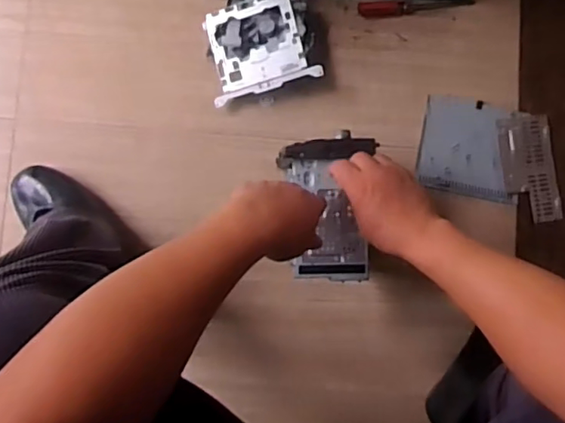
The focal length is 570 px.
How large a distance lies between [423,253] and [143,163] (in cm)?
52.1

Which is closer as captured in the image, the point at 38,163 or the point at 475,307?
the point at 475,307

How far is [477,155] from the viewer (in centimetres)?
91.5

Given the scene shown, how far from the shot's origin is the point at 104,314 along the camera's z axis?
15.07 inches

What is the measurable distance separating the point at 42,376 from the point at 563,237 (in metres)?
0.818

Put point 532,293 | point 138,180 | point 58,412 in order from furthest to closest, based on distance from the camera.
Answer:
1. point 138,180
2. point 532,293
3. point 58,412

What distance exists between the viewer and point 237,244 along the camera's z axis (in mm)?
451

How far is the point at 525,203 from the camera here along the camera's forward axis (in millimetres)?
914

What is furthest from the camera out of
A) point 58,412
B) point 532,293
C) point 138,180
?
point 138,180

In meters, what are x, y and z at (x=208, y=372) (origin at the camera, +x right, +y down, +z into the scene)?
(-0.101, 0.224, 0.819)

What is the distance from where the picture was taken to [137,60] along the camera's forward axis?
0.935 m

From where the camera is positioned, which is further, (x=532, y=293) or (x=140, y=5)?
(x=140, y=5)

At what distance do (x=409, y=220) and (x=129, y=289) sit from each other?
0.279 metres

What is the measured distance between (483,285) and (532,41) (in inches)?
24.34

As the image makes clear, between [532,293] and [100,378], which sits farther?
[532,293]

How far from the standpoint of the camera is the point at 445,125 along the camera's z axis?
92.0cm

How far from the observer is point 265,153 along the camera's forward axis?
888 millimetres

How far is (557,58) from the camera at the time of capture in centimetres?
93.2

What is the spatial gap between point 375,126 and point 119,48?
427mm

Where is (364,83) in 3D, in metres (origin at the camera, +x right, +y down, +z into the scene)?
(0.134, -0.210, 0.921)

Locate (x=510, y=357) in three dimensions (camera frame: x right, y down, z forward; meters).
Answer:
(0.187, 0.120, 0.459)

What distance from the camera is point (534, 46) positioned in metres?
0.932

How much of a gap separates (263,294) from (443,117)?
409mm
